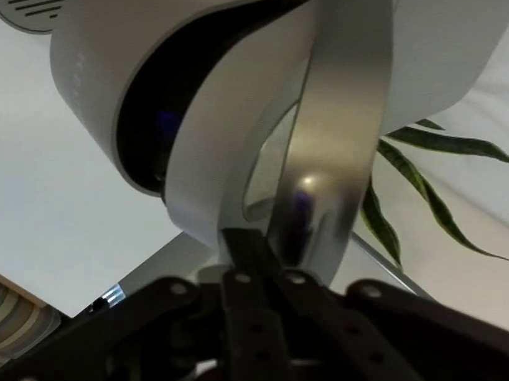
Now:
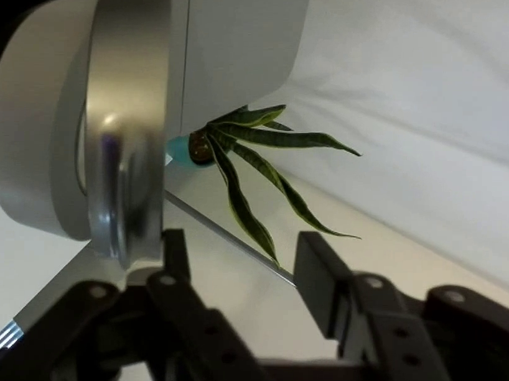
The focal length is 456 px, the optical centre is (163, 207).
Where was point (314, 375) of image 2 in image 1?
on the gripper
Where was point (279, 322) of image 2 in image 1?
hidden
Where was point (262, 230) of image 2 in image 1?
[390, 232]
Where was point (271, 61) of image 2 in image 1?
[461, 79]
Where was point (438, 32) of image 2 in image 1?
out of view
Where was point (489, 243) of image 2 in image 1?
out of view
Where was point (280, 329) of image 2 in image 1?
hidden
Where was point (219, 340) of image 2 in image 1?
on the gripper
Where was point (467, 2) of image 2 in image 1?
out of view
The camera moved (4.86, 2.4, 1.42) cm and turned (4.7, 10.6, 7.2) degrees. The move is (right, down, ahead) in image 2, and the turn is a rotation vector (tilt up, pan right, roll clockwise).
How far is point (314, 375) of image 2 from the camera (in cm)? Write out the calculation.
Same point in image 1: it moves with the camera, so can't triangulate
Depth ≈ 9.3 cm
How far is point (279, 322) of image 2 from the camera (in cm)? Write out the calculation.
Same point in image 1: hidden, so can't triangulate
Depth ≈ 103.7 cm
